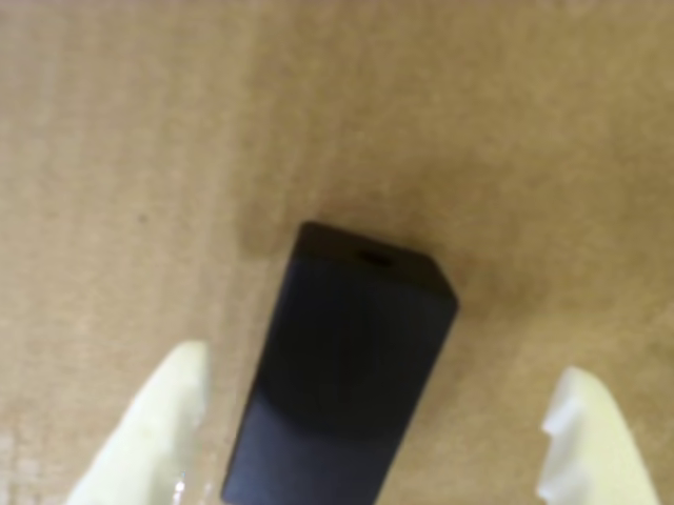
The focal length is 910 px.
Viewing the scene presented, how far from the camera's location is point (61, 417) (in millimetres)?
126

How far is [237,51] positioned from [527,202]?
0.132 ft

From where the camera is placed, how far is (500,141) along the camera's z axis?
0.111 metres

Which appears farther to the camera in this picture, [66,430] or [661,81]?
[66,430]

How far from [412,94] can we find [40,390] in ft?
0.210

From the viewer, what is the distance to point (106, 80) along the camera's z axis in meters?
0.110

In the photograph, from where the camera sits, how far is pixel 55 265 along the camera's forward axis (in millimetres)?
117

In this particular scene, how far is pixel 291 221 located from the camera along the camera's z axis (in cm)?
11.6

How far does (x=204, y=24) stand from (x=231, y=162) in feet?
0.056

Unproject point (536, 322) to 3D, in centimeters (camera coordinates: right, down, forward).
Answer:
(2.6, 1.1, 12.0)

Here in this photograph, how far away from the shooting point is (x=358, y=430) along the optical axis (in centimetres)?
10.9

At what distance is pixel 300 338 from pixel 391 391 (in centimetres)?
1.3

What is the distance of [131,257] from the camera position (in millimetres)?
117

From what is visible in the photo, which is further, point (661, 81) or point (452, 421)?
point (452, 421)

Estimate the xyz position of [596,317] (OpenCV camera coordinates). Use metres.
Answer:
(0.034, 0.010, 0.120)

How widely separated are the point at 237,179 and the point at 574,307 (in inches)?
1.85

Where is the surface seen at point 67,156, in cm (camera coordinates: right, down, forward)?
(-3.3, -1.1, 11.3)

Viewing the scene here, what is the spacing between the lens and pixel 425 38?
0.108 metres

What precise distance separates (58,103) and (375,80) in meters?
0.039

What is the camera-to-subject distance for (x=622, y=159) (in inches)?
4.35
